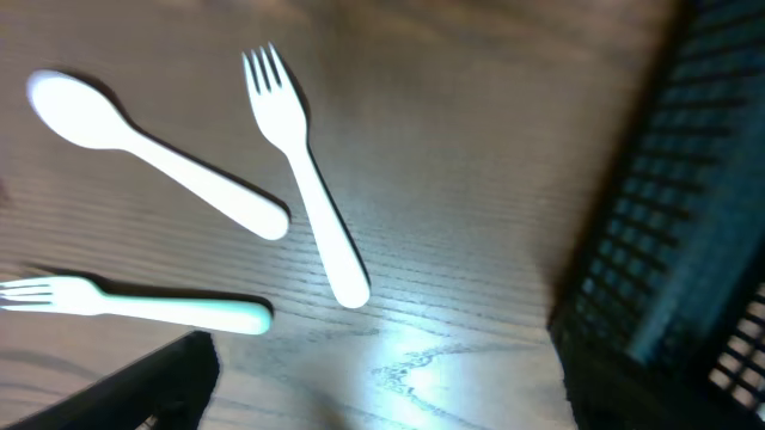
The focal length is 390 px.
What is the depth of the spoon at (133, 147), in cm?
21.4
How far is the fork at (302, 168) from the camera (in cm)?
22.9
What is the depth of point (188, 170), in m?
0.227
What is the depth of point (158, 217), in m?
0.235
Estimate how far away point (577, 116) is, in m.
0.225
